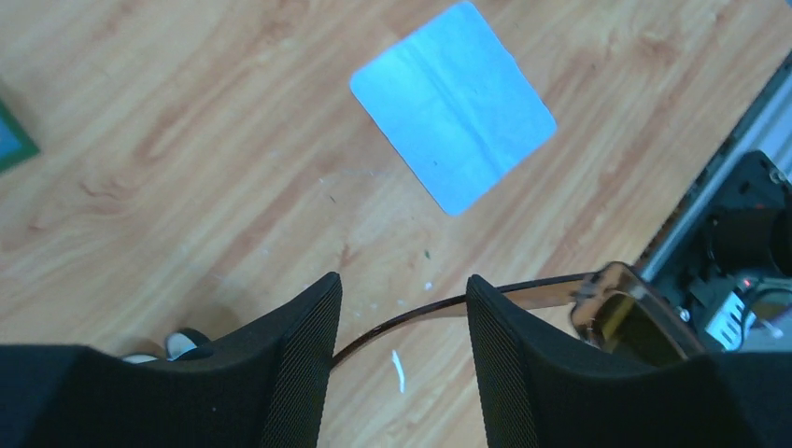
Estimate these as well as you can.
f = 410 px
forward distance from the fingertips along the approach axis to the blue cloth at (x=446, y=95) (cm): 22.1
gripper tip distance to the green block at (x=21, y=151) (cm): 27.8
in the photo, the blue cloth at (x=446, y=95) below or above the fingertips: above
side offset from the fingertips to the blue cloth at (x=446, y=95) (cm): right: 3.3
